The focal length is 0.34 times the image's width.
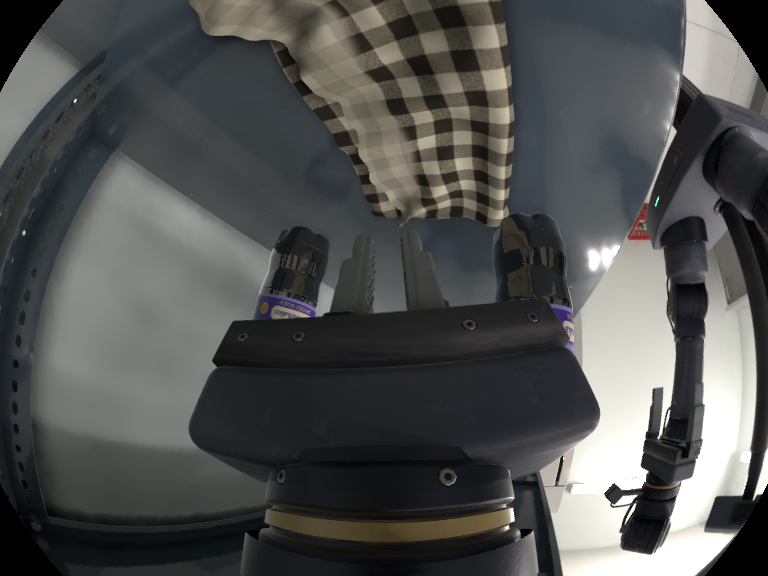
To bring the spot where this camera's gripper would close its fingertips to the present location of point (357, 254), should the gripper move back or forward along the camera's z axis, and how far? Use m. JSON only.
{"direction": "back", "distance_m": 0.026}

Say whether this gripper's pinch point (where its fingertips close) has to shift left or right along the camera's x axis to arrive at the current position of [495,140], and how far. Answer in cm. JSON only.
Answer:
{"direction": "right", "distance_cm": 5.2}

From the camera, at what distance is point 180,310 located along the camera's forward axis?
21.3 centimetres

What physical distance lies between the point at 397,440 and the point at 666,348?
248.3 centimetres

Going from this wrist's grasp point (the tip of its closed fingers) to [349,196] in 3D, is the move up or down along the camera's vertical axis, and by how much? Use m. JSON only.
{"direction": "up", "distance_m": 0.041}

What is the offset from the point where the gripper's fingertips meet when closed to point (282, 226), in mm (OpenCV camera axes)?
(-102, -34, 76)

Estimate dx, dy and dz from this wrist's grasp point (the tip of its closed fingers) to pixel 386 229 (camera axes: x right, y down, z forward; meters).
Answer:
(0.000, -0.024, 0.059)

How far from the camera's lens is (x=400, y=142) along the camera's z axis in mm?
124

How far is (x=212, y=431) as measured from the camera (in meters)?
0.048

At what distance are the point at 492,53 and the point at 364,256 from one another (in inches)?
4.42

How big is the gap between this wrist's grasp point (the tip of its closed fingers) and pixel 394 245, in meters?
0.085

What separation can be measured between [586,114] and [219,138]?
0.712 ft

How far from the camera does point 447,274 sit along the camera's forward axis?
11.33 inches

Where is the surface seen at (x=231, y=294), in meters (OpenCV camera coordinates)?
(-0.181, 0.008, 0.272)

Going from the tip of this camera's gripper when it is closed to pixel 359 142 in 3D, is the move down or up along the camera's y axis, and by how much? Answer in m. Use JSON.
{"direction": "up", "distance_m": 0.053}

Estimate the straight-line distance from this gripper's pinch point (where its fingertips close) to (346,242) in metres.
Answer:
0.101

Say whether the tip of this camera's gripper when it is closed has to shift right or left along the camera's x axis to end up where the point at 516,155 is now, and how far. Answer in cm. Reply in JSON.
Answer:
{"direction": "right", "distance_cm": 7.2}

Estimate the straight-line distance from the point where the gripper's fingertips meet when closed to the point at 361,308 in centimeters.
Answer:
7.0

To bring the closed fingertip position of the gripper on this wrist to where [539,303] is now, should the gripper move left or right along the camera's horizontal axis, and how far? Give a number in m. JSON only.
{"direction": "right", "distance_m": 0.048}

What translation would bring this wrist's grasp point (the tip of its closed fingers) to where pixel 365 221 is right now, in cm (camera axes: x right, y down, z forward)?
(-1.8, -2.9, 5.1)
